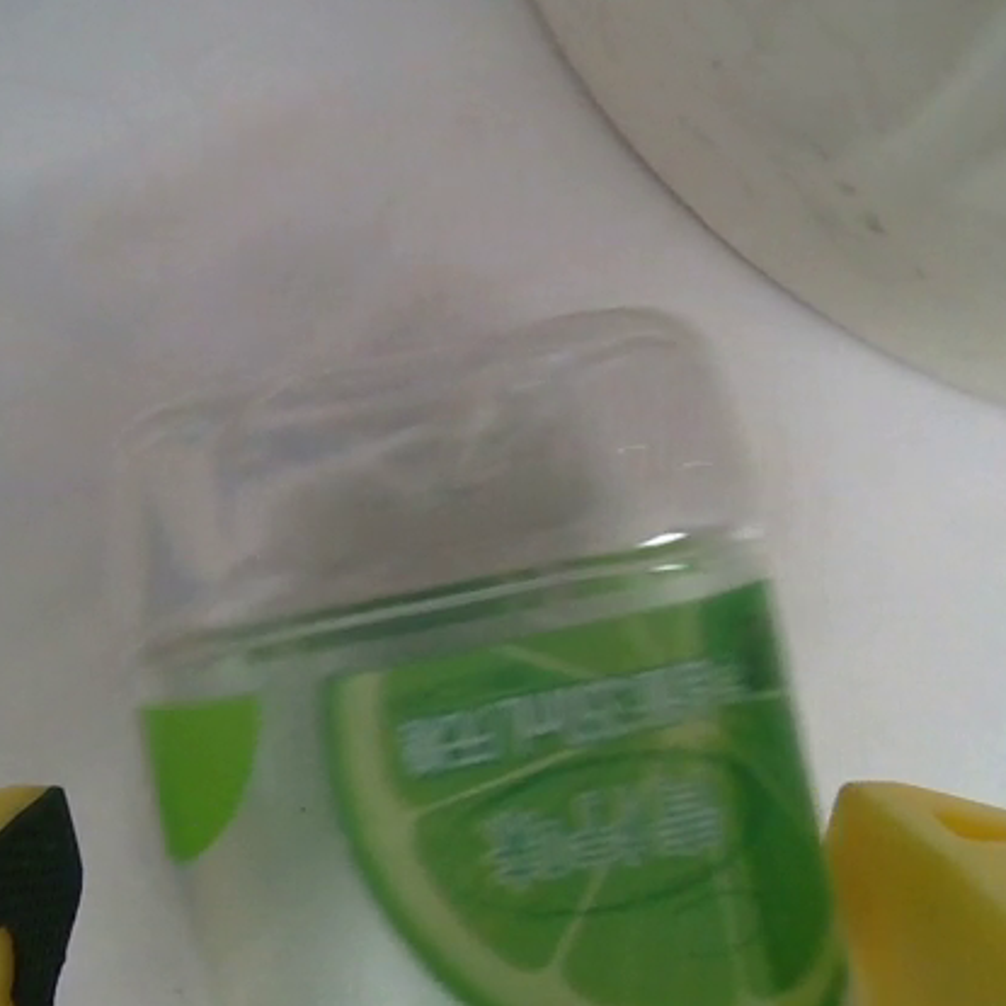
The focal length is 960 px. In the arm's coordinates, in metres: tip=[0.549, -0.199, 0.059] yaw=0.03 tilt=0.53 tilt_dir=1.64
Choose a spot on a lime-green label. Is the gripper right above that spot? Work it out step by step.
Lime-green label: at (580, 818)
Going straight down, the gripper lands at: (448, 831)
Offset right in the image ≈ 0.010 m
Offset up in the image ≈ 0.008 m
Image right, in the arm's axes = (cos(yaw), sin(yaw)) = (cos(0.03), sin(0.03)) = (1.000, 0.030)
Image up, in the arm's axes = (-sin(yaw), cos(yaw)) = (-0.030, 1.000)
Move = offset right × image right + offset up × image up = 0.010 × (1.000, 0.030) + 0.008 × (-0.030, 1.000) = (0.010, 0.008) m
Goal = tip + move = (0.549, -0.199) + (0.010, 0.008) = (0.559, -0.191) m
Distance to move = √(0.010² + 0.008²) = 0.013 m
Lined up (within 0.02 m)? 0.013 < 0.02, so yes
